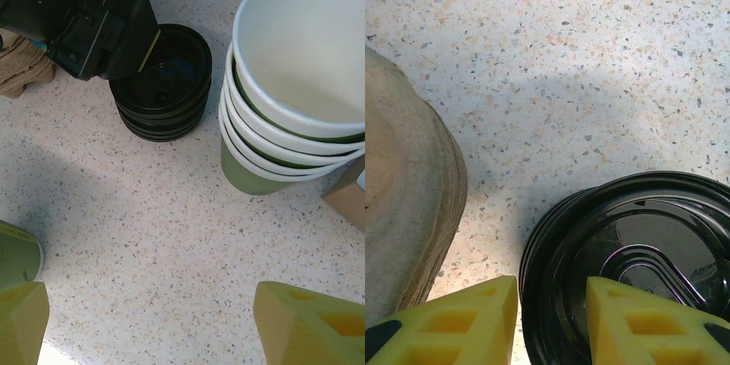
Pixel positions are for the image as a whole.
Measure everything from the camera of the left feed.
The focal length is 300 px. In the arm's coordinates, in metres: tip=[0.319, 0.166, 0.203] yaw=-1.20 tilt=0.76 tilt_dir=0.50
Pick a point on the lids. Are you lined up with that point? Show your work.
Lids: at (163, 76)
Spot straight below the gripper: (175, 281)
Gap right in the picture ≈ -0.002 m
Gap up in the picture ≈ 0.188 m
Picture right, in the arm's axes = (cos(yaw), sin(yaw)) = (cos(-1.20), sin(-1.20)) = (0.362, -0.932)
Picture up, in the arm's axes = (-sin(yaw), cos(yaw)) = (0.932, 0.362)
Move = gap right × picture right + gap up × picture up = -0.002 × (0.362, -0.932) + 0.188 × (0.932, 0.362) = (0.174, 0.070) m
Goal = tip + move = (0.319, 0.166) + (0.174, 0.070) = (0.493, 0.236) m
Length of the move = √(0.174² + 0.070²) = 0.188 m
Lined up (within 0.02 m)? 0.188 ≥ 0.02, so no
